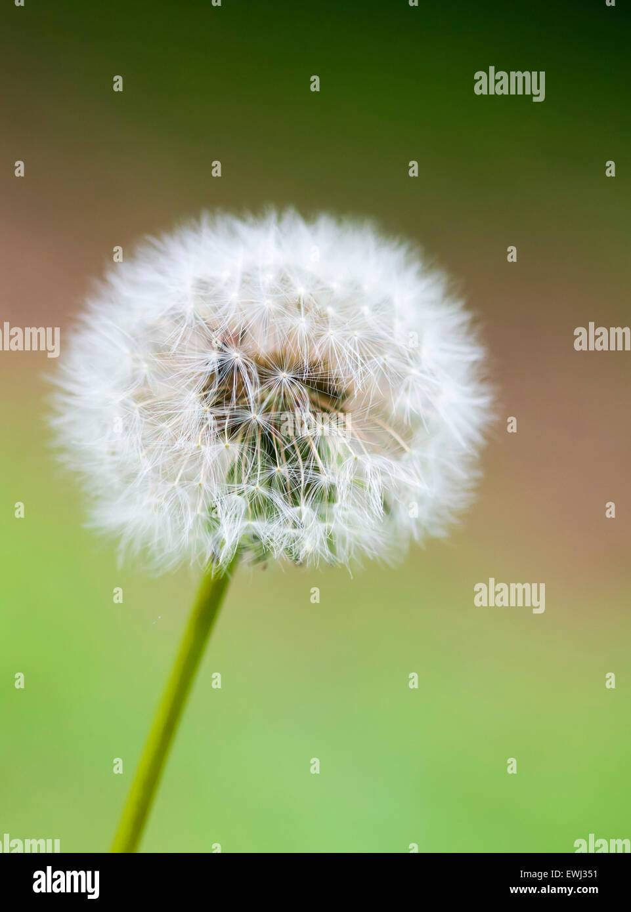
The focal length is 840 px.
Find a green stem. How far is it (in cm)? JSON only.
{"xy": [169, 711], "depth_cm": 7.9}
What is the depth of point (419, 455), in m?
0.10
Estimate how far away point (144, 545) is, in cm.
9.4
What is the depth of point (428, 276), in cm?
10.4
